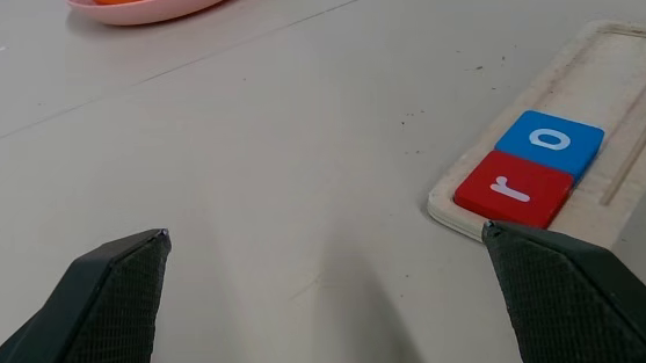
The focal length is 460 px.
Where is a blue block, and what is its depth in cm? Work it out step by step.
Pixel: (564, 145)
Edges: (514, 125), (593, 157)
Apparent span = sqrt((593 - 514)^2 + (157 - 125)^2) = 85 px
True span: about 3.2 cm
Distance = focal length * true span / apparent span = 460 * 3.2 / 85 = 17.3 cm
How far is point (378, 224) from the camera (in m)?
0.175
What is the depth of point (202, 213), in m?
0.197
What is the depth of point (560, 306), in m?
0.075
